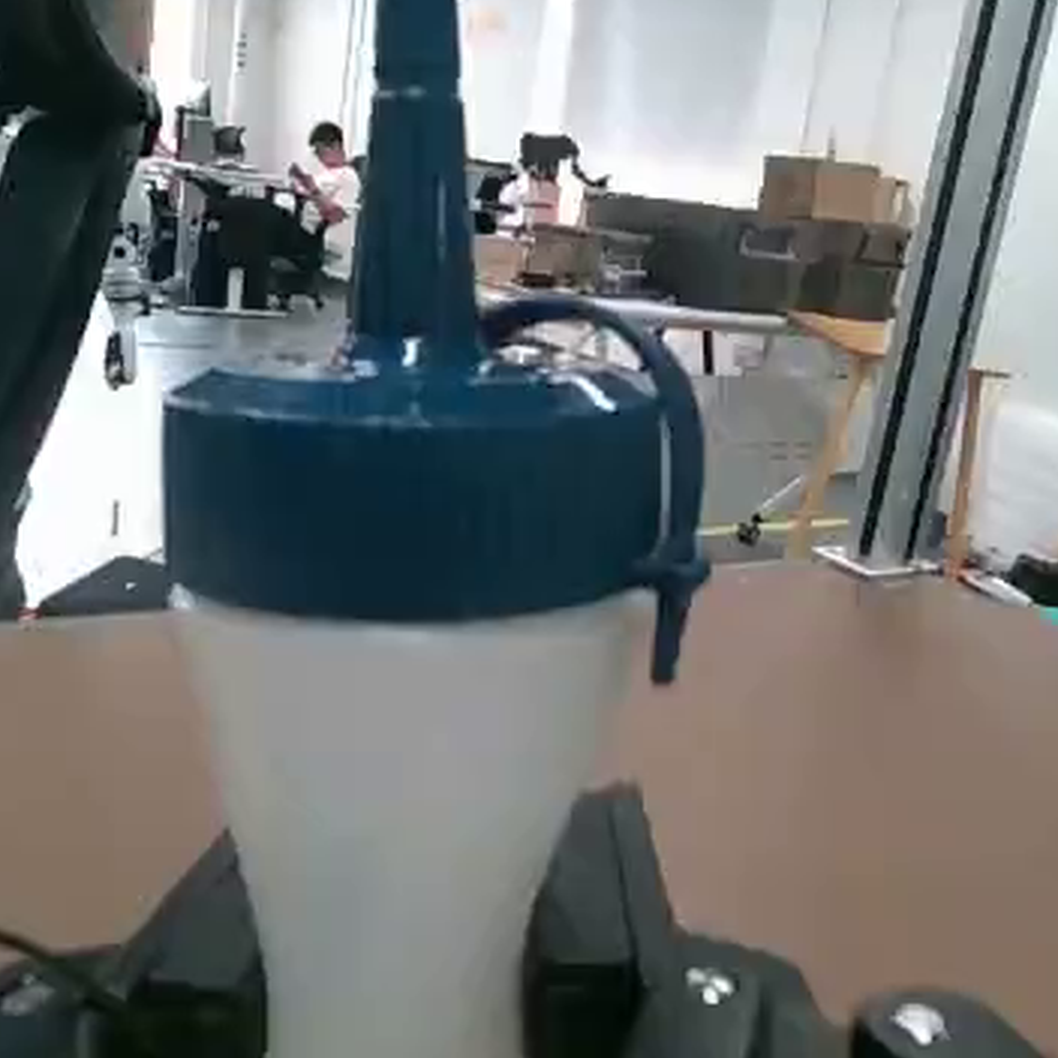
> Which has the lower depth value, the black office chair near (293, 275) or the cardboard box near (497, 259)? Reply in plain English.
Looking at the black office chair near (293, 275) and the cardboard box near (497, 259), the camera sits closer to the cardboard box.
